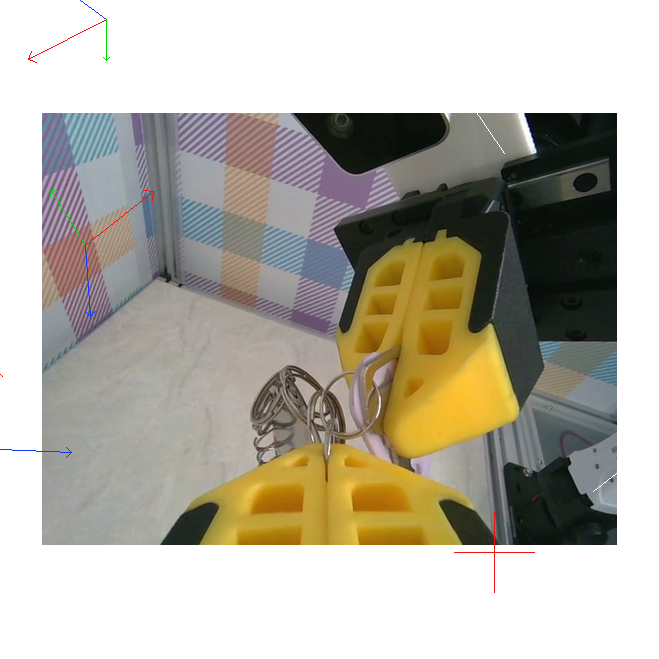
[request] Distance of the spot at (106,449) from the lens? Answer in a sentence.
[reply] The z-distance from the camera to the spot at (106,449) is 468 mm.
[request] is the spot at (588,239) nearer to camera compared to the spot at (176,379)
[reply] yes
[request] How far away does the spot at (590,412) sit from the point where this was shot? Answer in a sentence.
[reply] The camera is separated from the spot at (590,412) by 726 mm.
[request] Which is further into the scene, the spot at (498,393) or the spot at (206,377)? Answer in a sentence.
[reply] Comparing the spot at (206,377) and the spot at (498,393), the more distant object is the spot at (206,377).
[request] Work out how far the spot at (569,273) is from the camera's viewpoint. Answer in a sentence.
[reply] The spot at (569,273) sits 121 mm from the camera.
